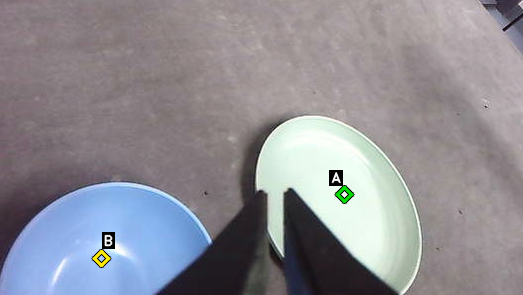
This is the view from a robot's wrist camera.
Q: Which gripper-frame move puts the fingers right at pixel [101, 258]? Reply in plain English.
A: It's 0.131 m left, 0.161 m down and 0.168 m forward.
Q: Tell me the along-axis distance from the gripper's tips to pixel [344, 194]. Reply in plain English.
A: 0.317 m forward.
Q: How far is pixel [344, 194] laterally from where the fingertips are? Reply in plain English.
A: Around 0.072 m right.
